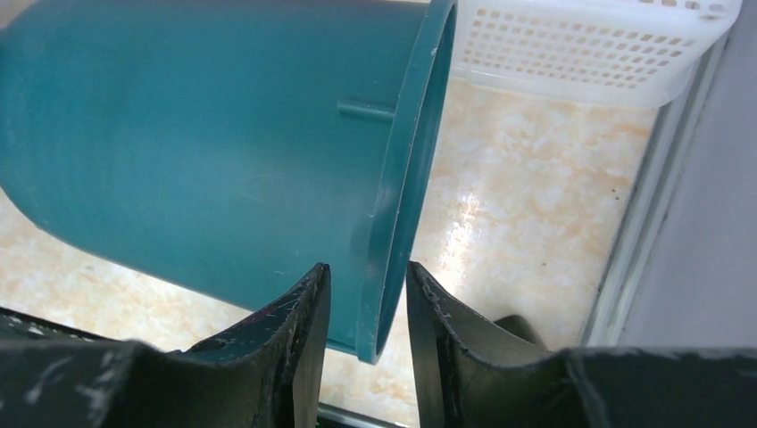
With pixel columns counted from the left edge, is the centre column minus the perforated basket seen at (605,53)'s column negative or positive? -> negative
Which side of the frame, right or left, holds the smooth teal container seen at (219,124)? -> left
